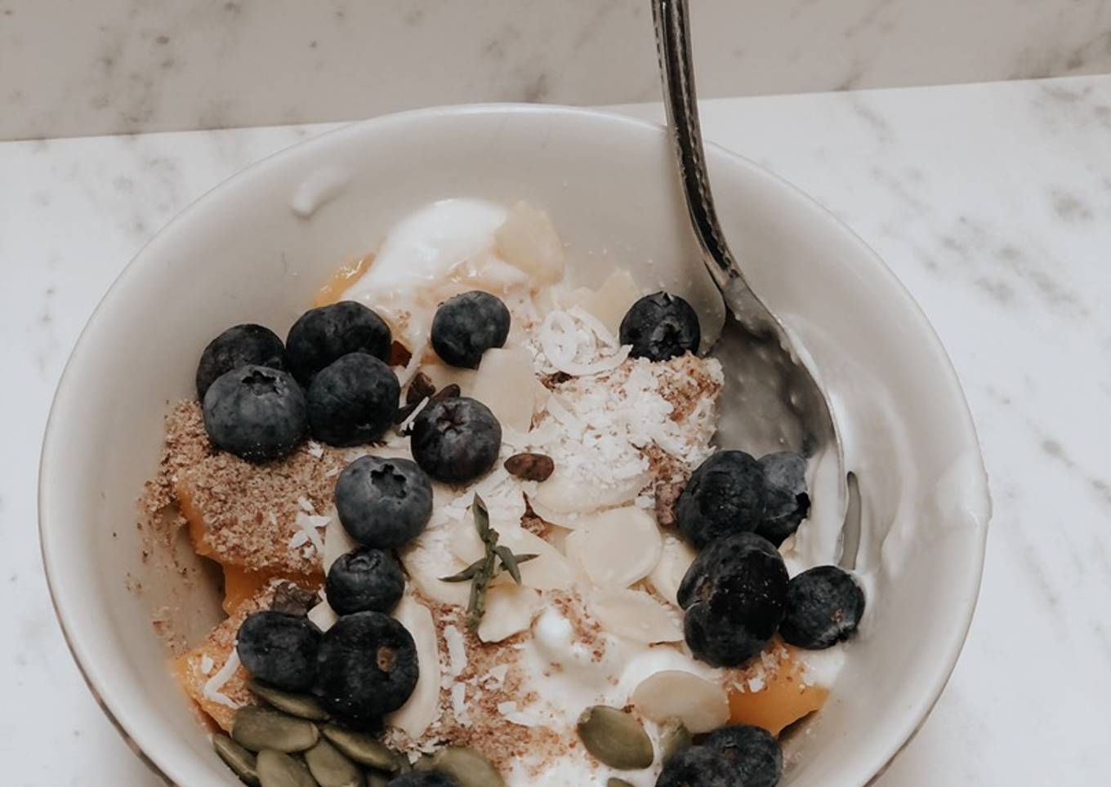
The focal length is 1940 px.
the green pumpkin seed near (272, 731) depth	28.5 cm
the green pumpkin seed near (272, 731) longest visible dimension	1.3 cm
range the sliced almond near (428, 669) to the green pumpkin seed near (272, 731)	2.5 cm
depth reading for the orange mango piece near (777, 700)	29.4 cm
